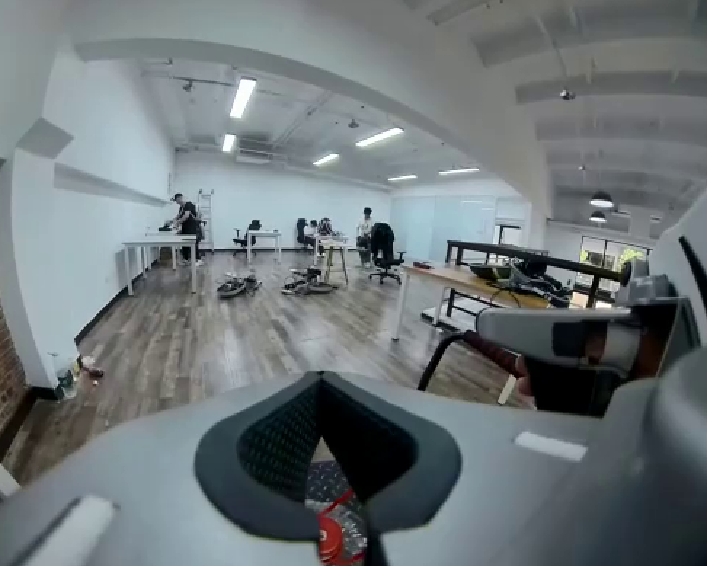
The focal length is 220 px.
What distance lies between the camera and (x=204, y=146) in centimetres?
414.6

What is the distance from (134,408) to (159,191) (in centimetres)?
451.2

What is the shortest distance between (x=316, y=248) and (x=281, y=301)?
266.0cm

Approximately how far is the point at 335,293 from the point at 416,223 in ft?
15.663

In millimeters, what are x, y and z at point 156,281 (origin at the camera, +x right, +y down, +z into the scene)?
(-3091, 34, 2621)

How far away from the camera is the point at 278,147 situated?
530.9 cm

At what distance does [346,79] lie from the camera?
114.2cm

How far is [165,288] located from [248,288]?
4.166 feet

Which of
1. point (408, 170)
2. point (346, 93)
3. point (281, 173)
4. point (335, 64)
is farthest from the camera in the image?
point (408, 170)

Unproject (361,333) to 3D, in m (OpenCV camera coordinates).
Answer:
(0.086, 0.512, 2.192)

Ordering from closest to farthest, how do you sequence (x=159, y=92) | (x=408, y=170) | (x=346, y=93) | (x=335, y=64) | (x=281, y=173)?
(x=335, y=64) → (x=346, y=93) → (x=159, y=92) → (x=281, y=173) → (x=408, y=170)

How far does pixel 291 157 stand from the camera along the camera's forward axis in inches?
220.96

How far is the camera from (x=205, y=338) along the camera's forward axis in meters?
1.634

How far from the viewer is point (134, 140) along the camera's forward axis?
1662 mm

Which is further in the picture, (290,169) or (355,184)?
(355,184)

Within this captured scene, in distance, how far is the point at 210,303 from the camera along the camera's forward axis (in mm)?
2297

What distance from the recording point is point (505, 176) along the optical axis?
3.040m

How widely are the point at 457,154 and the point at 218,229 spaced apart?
7.164m

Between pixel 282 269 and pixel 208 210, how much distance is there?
305.8 centimetres

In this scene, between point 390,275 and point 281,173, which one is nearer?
point 390,275

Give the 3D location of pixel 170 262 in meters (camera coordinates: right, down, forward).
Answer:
(-4.032, -0.397, 3.823)

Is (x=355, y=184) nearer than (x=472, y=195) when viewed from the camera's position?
No

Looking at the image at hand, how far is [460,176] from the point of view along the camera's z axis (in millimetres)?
6163
